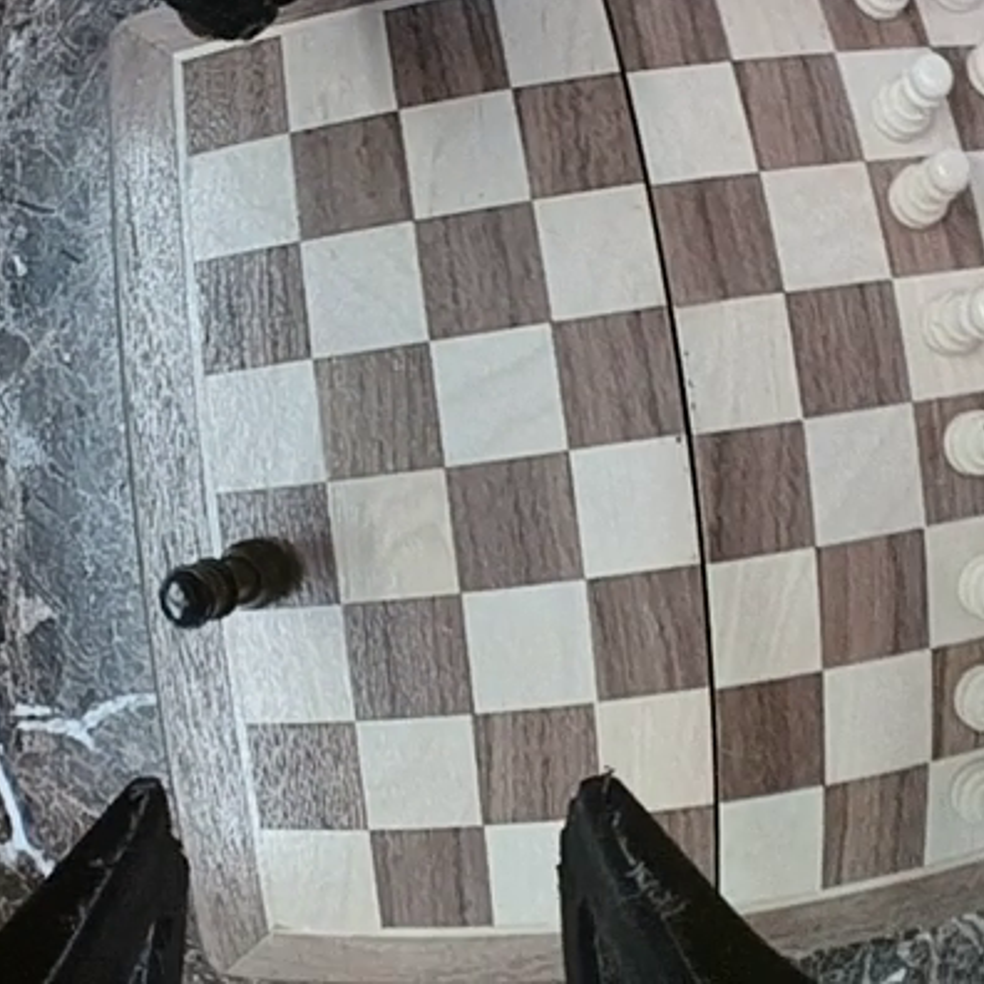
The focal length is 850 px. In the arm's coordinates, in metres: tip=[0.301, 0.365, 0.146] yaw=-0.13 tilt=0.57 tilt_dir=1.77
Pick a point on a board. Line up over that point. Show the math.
Board: at (528, 289)
Spot straight below the gripper: (463, 645)
Offset right in the picture ~ 0.016 m
Offset up in the picture ~ 0.086 m
Picture right, in the arm's axes = (cos(yaw), sin(yaw)) = (cos(-0.13), sin(-0.13)) = (0.992, -0.130)
Picture up, in the arm's axes = (-sin(yaw), cos(yaw)) = (0.130, 0.992)
Move = offset right * picture right + offset up * picture up = 0.016 * (0.992, -0.130) + 0.086 * (0.130, 0.992) = (0.027, 0.083) m
New position = tip + move = (0.301, 0.365) + (0.027, 0.083) = (0.328, 0.448) m
Length of the move = sqrt(0.027**2 + 0.083**2) = 0.087 m
Lined up to begin with (within 0.02 m)? 0.087 >= 0.02, so no
